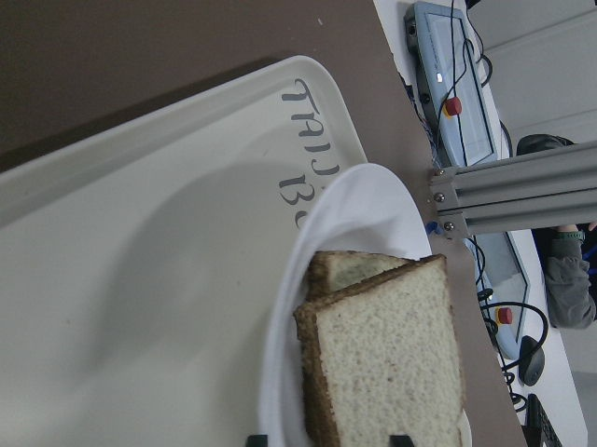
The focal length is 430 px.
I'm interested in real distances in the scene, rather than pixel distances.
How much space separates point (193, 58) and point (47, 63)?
0.073 metres

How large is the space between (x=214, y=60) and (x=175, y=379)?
160 millimetres

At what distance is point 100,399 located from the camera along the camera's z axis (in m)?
0.165

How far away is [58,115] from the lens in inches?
6.58

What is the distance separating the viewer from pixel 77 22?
177mm

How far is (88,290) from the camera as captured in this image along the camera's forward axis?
0.546ft

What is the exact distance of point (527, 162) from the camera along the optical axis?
381mm

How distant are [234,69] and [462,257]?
12.82 inches

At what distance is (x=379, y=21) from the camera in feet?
1.252

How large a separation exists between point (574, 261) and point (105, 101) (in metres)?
1.309

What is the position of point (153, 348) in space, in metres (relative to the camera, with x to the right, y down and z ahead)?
(-0.062, 0.052, 0.184)

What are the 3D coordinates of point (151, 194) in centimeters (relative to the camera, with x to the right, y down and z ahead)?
(-6.5, -1.4, 19.2)

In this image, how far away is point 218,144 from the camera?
224mm

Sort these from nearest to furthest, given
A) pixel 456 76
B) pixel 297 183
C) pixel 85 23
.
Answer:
pixel 85 23 < pixel 297 183 < pixel 456 76

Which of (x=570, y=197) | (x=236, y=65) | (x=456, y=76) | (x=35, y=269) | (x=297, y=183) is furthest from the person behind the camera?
(x=456, y=76)

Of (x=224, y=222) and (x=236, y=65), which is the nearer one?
(x=224, y=222)

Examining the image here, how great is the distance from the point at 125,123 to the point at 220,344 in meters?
0.111

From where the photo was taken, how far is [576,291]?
115.8 cm

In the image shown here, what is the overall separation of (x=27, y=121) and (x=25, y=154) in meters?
0.012

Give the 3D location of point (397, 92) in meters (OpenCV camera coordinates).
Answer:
(0.089, -0.121, 0.393)

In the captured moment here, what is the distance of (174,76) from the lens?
0.690ft

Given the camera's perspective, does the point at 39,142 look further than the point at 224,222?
No
